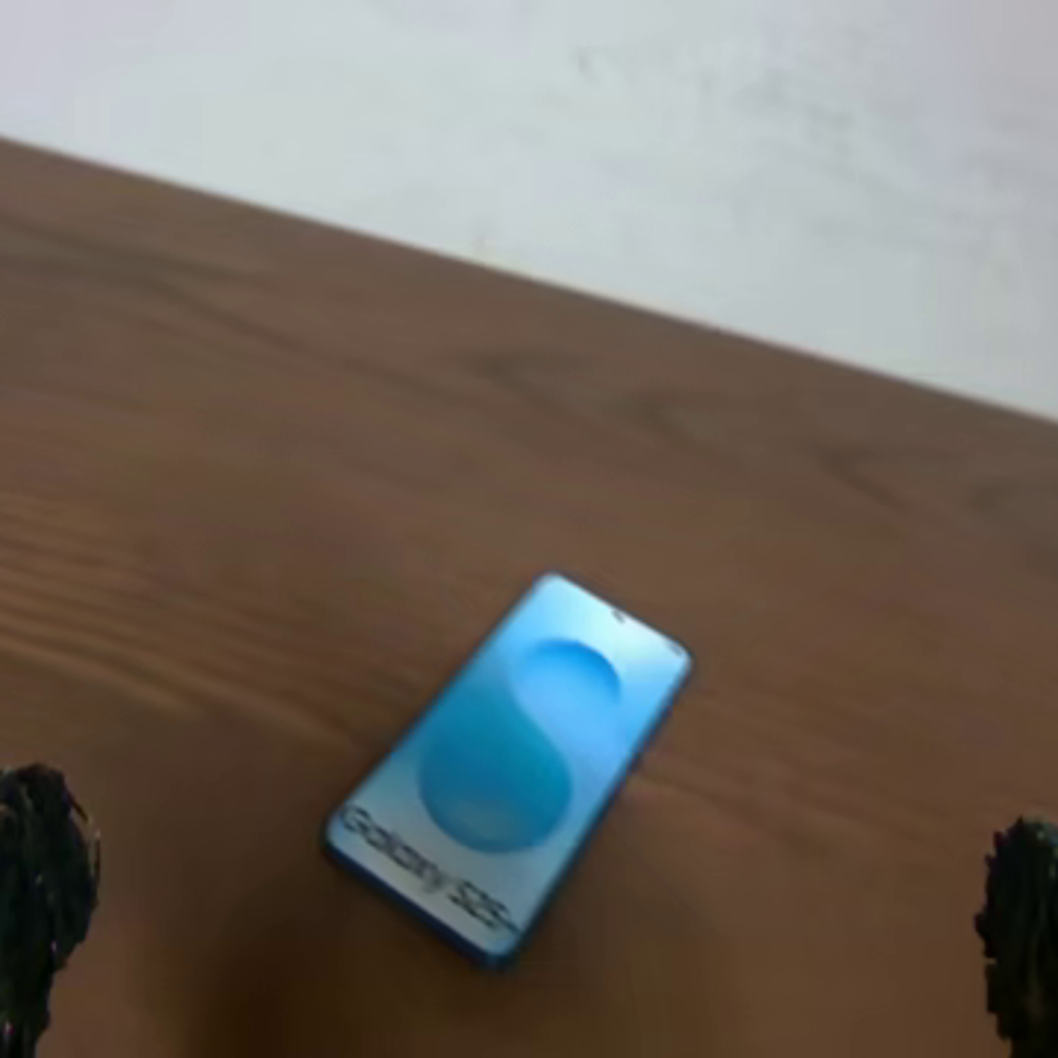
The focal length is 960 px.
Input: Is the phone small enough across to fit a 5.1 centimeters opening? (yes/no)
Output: no
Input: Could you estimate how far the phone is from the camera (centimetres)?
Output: around 32.4 centimeters
